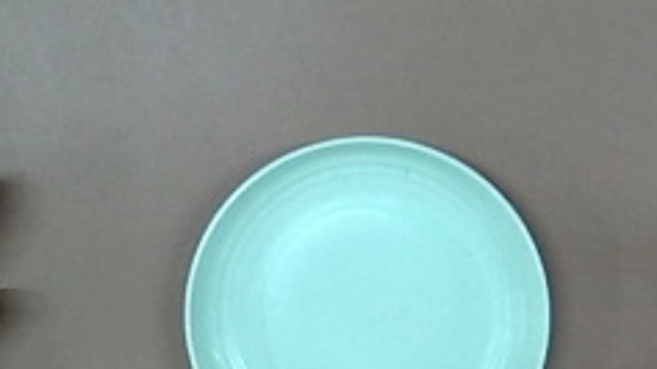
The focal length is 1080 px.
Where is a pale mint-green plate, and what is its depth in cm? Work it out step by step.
Position in the image: (367, 289)
Endpoints: (187, 316), (547, 316)
Size in pixels = 547 - 187 = 360 px
Real size ≈ 19.7 cm
Depth = focal length × real size / size in pixels = 1080 × 19.7 / 360 = 59.1 cm
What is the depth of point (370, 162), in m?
0.584
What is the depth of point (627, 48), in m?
0.584
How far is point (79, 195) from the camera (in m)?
0.598
